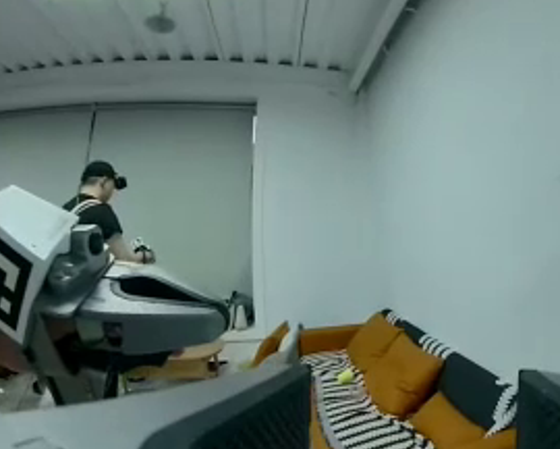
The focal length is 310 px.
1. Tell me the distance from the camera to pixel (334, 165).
approximately 3.03 m
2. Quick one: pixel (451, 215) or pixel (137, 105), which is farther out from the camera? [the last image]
pixel (137, 105)
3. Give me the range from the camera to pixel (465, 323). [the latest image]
approximately 1.20 m
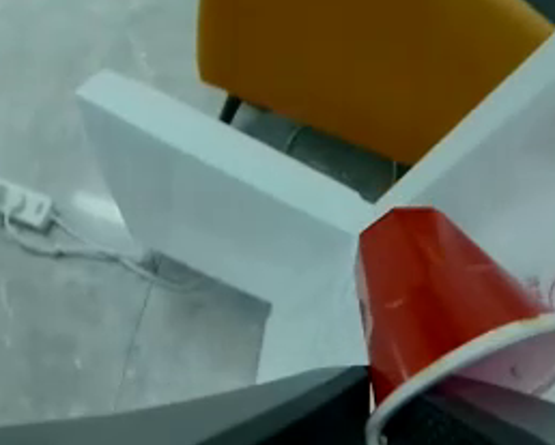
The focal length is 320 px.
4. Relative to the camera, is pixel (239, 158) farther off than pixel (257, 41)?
no
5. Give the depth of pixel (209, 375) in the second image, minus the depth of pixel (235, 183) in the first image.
-2.79 m
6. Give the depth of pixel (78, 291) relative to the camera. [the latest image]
approximately 0.59 m
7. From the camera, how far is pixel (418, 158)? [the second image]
approximately 0.62 m
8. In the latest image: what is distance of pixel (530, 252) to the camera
approximately 0.12 m
